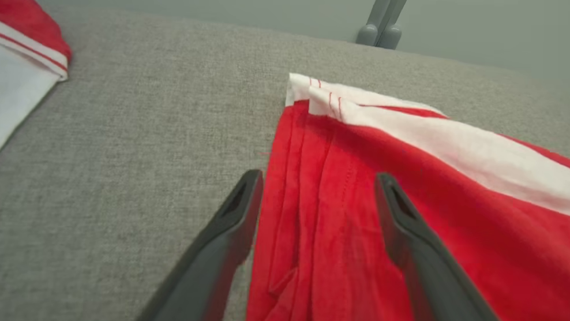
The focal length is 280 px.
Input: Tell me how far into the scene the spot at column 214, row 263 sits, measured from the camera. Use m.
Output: 0.071 metres.
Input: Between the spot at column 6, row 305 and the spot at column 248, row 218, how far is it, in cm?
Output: 7.8 centimetres.
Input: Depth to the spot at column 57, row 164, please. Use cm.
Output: 11.6 centimetres.
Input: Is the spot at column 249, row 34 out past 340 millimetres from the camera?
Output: No.
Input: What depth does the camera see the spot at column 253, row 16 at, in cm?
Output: 45.6 centimetres.
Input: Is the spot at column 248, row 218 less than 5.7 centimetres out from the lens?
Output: No.
